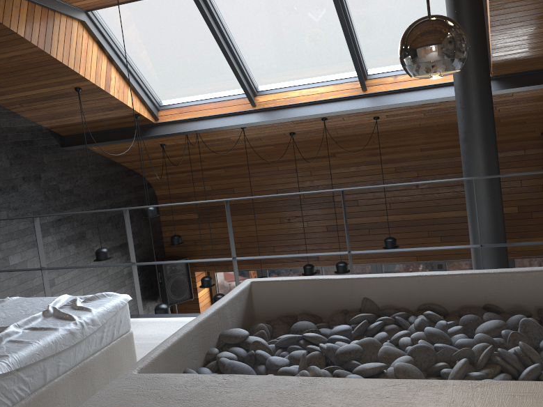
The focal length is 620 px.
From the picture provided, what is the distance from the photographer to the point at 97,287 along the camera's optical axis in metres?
8.55

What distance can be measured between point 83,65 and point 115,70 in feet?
1.89

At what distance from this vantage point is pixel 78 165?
8334mm

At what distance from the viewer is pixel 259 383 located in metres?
2.09

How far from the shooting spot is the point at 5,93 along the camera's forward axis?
6729mm

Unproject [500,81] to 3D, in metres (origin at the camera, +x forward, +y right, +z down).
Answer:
(6.30, 2.35, -1.25)

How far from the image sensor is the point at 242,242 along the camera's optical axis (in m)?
9.90

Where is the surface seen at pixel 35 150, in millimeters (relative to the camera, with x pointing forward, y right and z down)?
(7551, -2905, -647)

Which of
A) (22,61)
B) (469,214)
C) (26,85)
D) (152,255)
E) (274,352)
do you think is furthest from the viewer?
(152,255)

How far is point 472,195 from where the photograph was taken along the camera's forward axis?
4945 millimetres

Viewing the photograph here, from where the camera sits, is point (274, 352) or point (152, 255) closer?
point (274, 352)

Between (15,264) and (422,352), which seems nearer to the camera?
(422,352)

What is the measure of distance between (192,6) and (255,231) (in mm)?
4329

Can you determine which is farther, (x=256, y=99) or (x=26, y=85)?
(x=256, y=99)

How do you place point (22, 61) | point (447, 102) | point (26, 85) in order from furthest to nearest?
point (447, 102)
point (26, 85)
point (22, 61)

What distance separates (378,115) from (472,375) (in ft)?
17.5

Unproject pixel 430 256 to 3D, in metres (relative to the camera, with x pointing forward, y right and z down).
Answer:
(8.99, 2.29, 0.76)

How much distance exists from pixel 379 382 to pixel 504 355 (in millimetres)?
683

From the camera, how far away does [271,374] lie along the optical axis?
8.55ft

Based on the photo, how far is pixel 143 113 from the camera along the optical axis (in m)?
7.37

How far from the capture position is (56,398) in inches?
109

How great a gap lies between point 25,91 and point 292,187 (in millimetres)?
4227

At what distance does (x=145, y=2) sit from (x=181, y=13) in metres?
0.38
